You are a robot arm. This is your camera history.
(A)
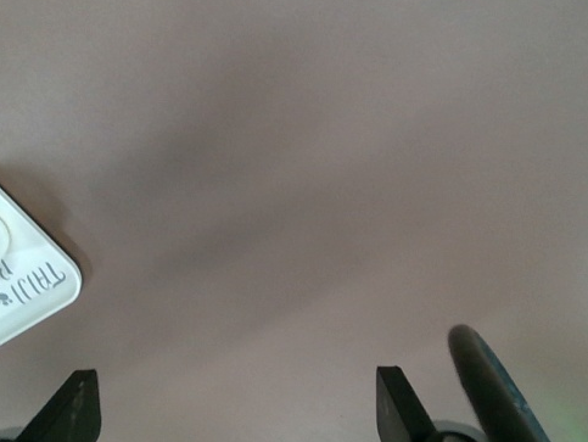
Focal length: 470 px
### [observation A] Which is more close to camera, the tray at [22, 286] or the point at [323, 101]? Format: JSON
{"value": "point at [323, 101]"}

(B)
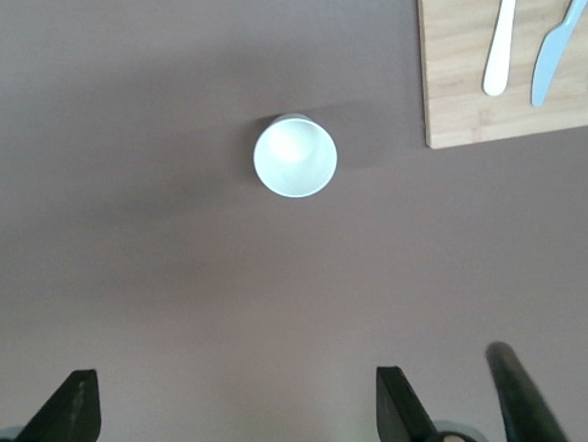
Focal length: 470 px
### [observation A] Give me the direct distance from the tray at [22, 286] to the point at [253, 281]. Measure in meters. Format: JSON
{"value_m": 0.223}

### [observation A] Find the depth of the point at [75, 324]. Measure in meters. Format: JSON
{"value_m": 0.465}

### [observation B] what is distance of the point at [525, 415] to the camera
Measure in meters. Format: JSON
{"value_m": 0.109}

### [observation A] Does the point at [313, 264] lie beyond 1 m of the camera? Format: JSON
{"value": false}

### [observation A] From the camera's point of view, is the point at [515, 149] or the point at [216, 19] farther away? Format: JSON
{"value": "point at [515, 149]"}

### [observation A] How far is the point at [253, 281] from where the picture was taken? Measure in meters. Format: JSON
{"value_m": 0.442}

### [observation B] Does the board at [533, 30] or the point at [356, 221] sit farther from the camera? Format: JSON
{"value": "point at [356, 221]"}

